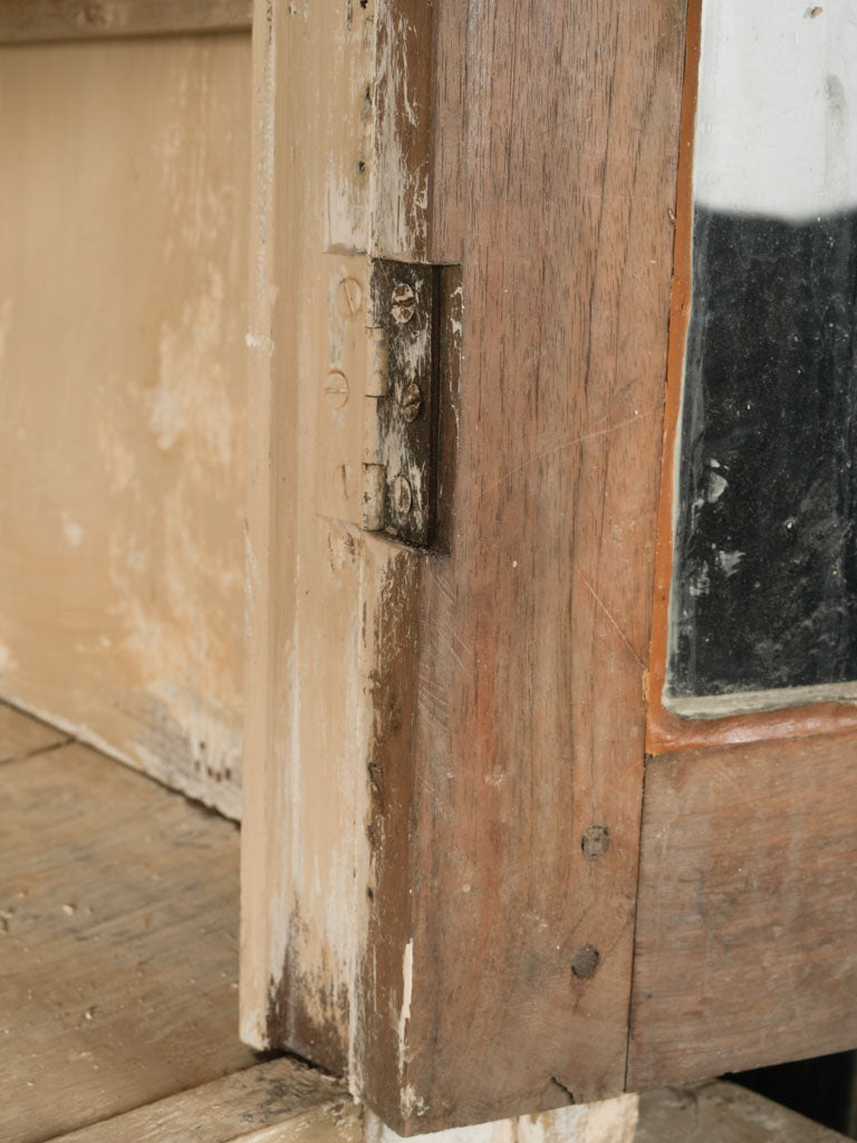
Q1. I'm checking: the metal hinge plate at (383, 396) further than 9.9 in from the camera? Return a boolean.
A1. True

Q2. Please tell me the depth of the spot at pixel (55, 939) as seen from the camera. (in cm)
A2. Somewhere near 69.7 cm.

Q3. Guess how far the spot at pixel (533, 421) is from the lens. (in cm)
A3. Estimated at 52.4 cm.

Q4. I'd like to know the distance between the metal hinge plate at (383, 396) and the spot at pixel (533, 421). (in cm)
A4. I get 3.6 cm.

